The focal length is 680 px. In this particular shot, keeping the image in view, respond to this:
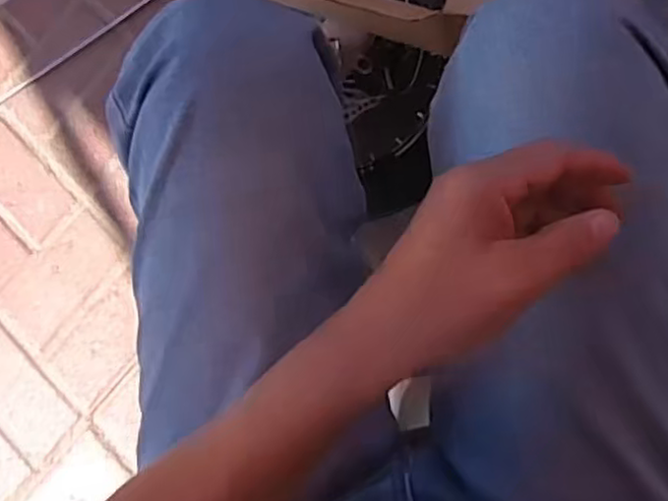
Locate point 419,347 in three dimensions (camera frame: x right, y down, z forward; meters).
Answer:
(0.034, 0.037, 0.286)

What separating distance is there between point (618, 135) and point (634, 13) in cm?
7.4

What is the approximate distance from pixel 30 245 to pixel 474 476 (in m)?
0.713

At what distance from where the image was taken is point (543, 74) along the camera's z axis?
1.139 feet

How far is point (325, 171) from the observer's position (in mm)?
404

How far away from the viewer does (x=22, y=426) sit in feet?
3.093

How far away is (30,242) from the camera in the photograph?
91.6 cm

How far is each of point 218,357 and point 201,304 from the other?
0.030 m

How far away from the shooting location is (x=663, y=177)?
1.176 feet

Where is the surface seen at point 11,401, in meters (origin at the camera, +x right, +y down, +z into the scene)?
(-0.432, 0.194, 0.944)

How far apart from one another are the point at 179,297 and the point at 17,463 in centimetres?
70.3

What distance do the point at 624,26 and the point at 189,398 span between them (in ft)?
1.009

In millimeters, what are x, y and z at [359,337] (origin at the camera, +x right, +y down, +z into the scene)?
(10, 33, 286)

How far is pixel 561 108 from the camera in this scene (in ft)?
1.131

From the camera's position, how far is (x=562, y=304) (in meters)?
0.359

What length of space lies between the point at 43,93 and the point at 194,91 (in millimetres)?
646

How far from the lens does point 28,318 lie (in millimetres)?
925

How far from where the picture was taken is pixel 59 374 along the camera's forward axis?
923mm
